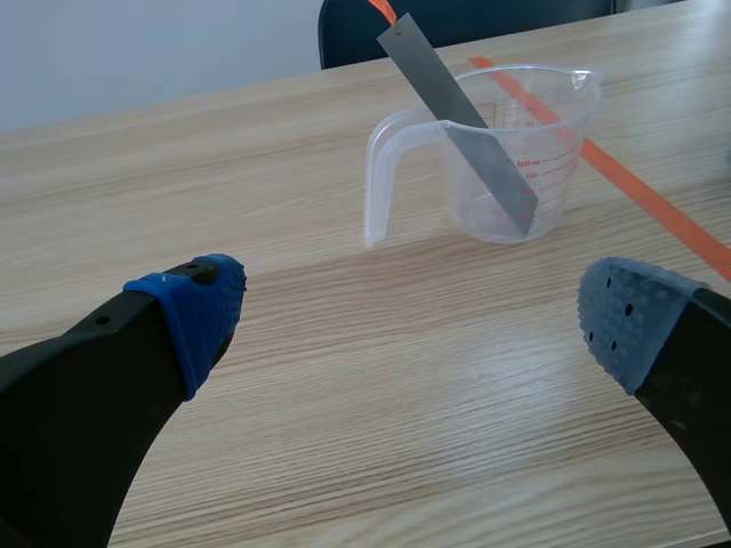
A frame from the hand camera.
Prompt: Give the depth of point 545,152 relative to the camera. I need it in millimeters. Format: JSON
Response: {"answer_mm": 232}

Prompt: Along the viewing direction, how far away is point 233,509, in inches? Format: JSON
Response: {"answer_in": 7.5}

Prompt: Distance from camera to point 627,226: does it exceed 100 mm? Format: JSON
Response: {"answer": true}

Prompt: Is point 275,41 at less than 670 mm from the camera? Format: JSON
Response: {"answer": false}

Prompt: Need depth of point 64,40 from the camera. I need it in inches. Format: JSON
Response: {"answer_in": 32.0}

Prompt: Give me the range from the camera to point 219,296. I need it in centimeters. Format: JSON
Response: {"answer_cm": 10.6}

